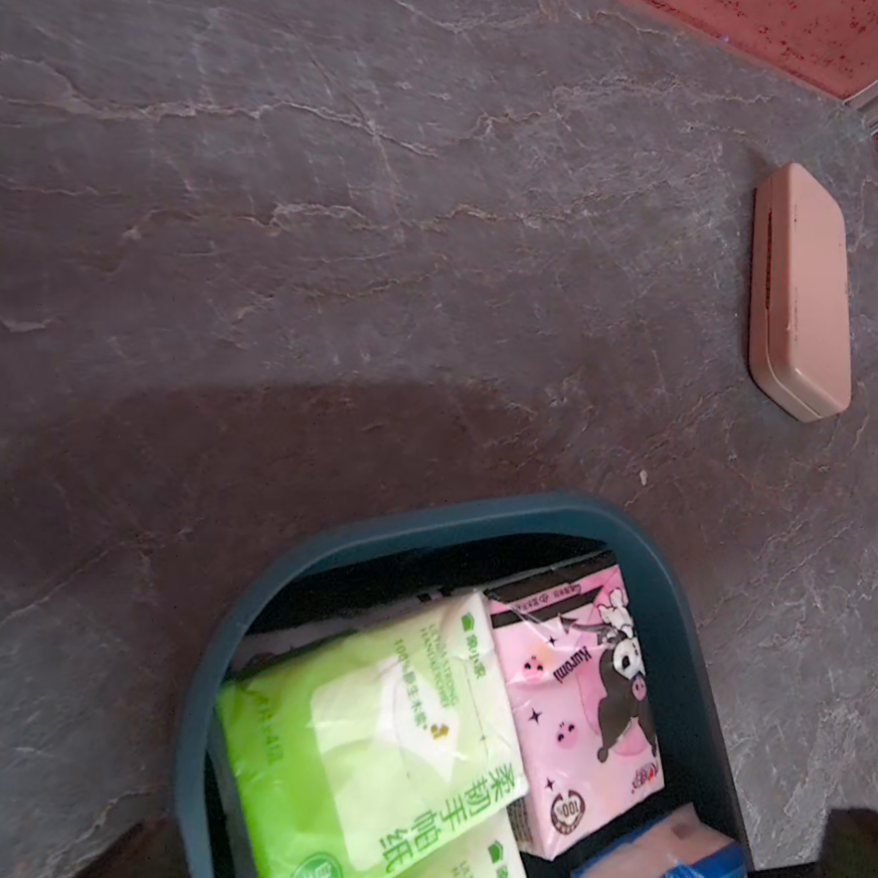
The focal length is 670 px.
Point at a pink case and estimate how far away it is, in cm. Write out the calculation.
Position in the image: (801, 275)
Edges: (795, 164), (801, 420)
Apparent size = sqrt((801 - 795)**2 + (420 - 164)**2) = 256 px
Actual size ~ 16.6 cm
Distance from the camera = focal length * actual size / apparent size = 670 * 16.6 / 256 = 43.4 cm
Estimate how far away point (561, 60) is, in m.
0.373
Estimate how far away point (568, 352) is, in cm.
32.1
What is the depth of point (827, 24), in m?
0.571
